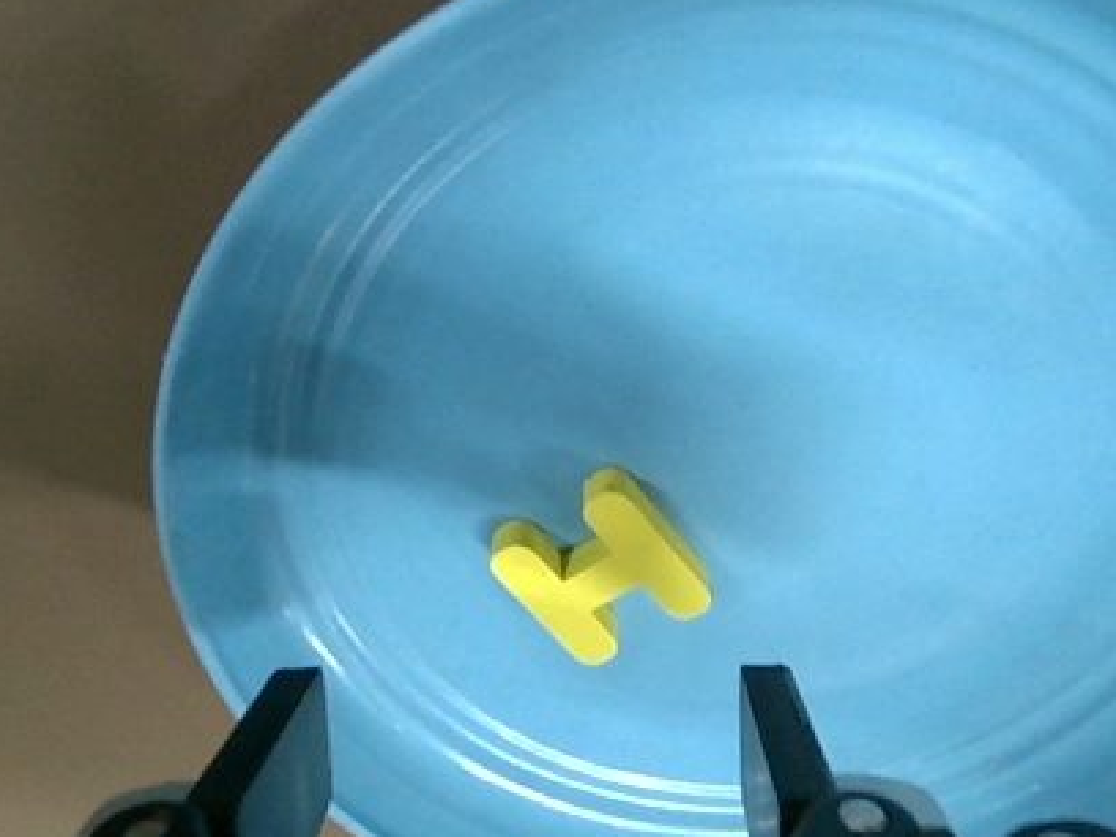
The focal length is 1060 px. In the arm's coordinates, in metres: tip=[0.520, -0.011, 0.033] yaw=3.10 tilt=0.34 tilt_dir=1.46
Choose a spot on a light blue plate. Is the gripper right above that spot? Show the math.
Light blue plate: pixel (1035, 346)
Where the gripper would land: (543, 599)
Gap right in the picture: about 0.081 m
Gap up in the picture: about 0.046 m
Picture right, in the arm's axes = (cos(yaw), sin(yaw)) = (cos(3.10), sin(3.10)) = (-0.999, 0.042)
Picture up, in the arm's axes = (-sin(yaw), cos(yaw)) = (-0.042, -0.999)
Move = gap right * picture right + gap up * picture up = 0.081 * (-0.999, 0.042) + 0.046 * (-0.042, -0.999) = (-0.083, -0.043) m
Target = tip + move = (0.520, -0.011) + (-0.083, -0.043) = (0.437, -0.054) m
Length of the move = sqrt((-0.083)^2 + (-0.043)^2) = 0.093 m
Lined up (within 0.02 m)? 0.093 >= 0.02, so no
